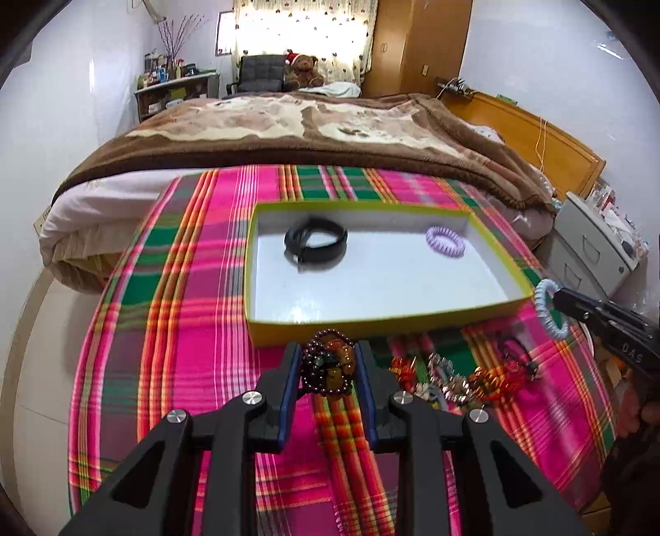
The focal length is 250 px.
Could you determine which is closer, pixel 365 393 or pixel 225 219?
pixel 365 393

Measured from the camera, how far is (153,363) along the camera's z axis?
0.152 meters

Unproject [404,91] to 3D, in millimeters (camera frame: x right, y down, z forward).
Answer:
(604, -1489, 1480)

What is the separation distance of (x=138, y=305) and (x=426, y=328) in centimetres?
25.0

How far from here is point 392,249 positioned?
26.7 centimetres

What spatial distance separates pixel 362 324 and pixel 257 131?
769mm

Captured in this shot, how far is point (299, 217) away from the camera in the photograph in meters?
0.266

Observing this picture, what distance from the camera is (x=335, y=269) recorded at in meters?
0.237

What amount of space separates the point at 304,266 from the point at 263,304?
0.056 m

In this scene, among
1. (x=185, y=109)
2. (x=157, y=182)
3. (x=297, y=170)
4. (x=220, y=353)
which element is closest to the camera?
(x=220, y=353)

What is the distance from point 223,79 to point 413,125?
189.8 cm

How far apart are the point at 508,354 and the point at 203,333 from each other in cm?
27.4

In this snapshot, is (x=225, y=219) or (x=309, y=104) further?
(x=309, y=104)

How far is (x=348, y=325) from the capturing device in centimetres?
16.6

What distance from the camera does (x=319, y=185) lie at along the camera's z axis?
35.0 cm

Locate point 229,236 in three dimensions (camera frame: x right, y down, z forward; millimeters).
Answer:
(-104, -51, 256)

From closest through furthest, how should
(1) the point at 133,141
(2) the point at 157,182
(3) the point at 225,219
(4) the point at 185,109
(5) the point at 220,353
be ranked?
(5) the point at 220,353
(3) the point at 225,219
(2) the point at 157,182
(1) the point at 133,141
(4) the point at 185,109

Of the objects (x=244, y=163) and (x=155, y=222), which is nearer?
(x=155, y=222)

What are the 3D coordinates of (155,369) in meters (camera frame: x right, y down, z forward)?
(-0.126, 0.063, 0.149)

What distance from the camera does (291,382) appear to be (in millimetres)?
88

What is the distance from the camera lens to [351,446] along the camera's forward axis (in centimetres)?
13.7

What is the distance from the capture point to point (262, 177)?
1.153 feet

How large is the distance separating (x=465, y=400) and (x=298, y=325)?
0.142m
